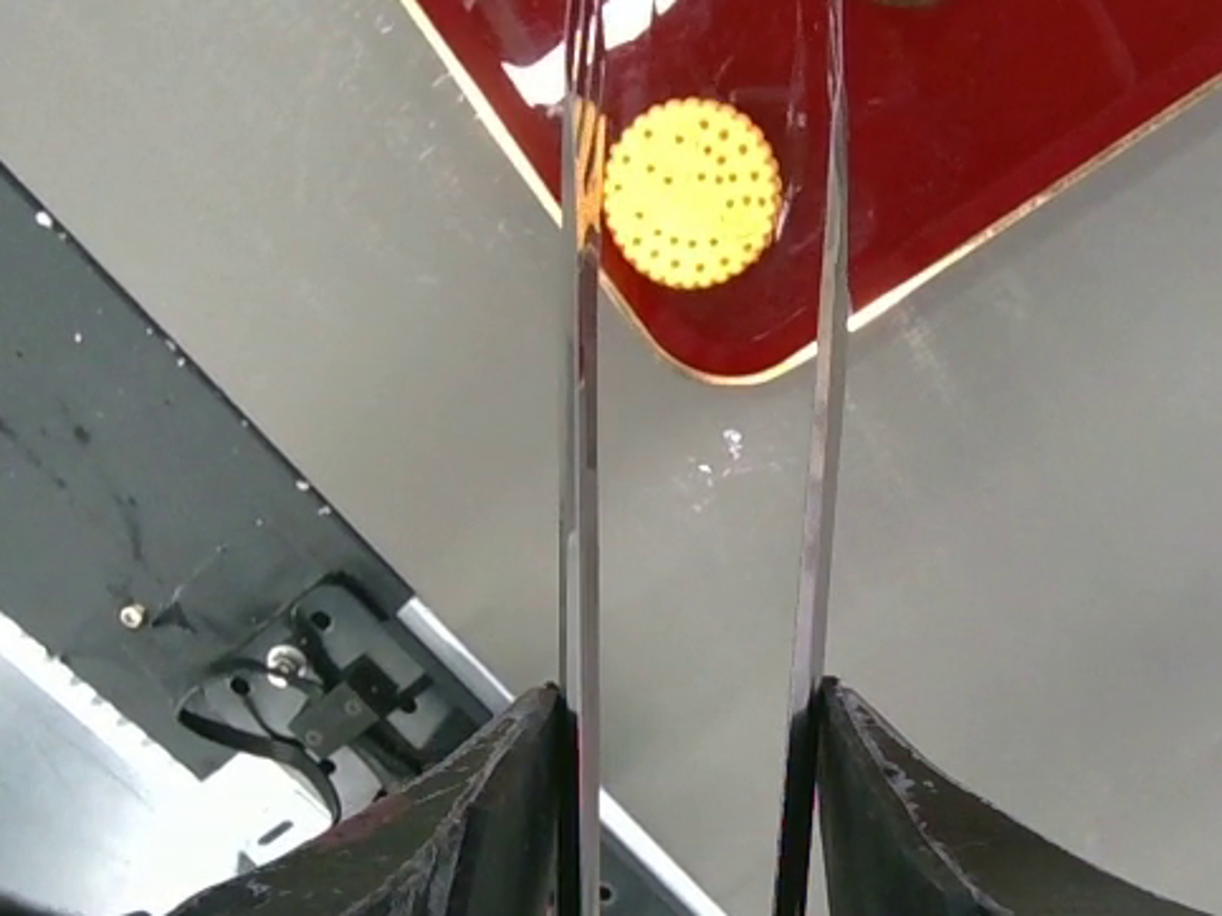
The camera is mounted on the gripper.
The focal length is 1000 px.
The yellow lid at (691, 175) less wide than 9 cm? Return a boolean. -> true
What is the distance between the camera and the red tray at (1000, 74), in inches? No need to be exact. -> approximately 10 in
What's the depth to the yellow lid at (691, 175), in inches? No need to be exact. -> approximately 10 in
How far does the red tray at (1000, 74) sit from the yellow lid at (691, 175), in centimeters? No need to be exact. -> approximately 9 cm
